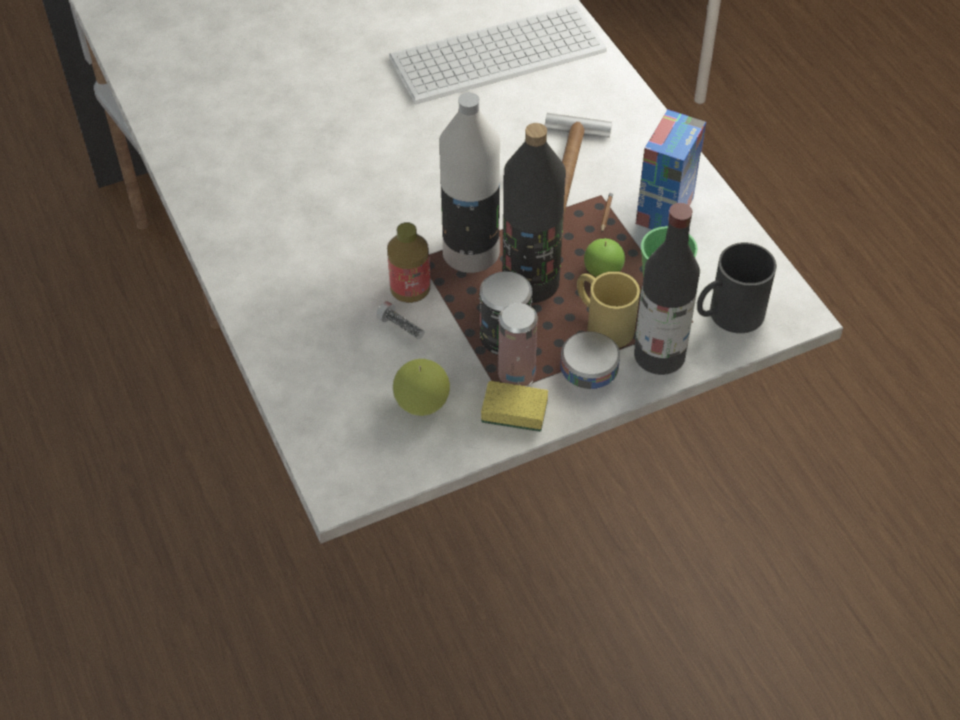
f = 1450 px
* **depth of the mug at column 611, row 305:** 216 cm.
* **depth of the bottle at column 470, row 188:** 208 cm.
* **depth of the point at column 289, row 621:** 288 cm.
